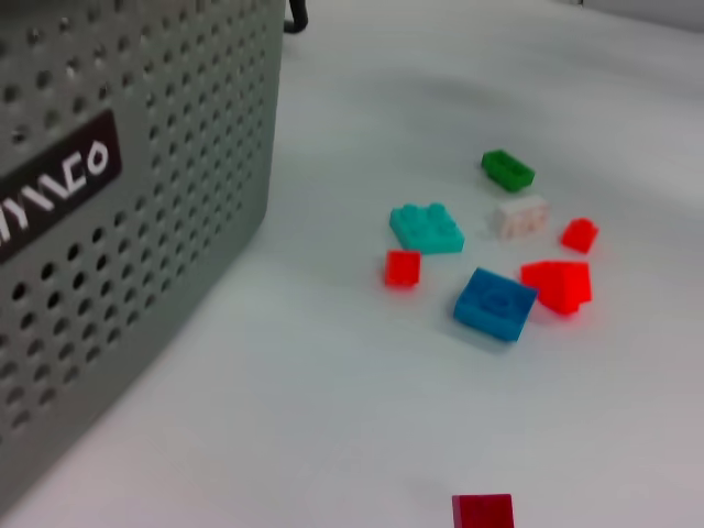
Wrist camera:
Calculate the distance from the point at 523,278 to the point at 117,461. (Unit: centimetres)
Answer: 20.9 cm
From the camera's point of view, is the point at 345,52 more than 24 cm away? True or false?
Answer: true
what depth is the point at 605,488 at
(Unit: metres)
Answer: 0.251 m
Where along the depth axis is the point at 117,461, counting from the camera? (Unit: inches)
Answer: 9.3 in
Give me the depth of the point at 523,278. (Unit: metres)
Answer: 0.340 m
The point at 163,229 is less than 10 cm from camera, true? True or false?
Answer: false
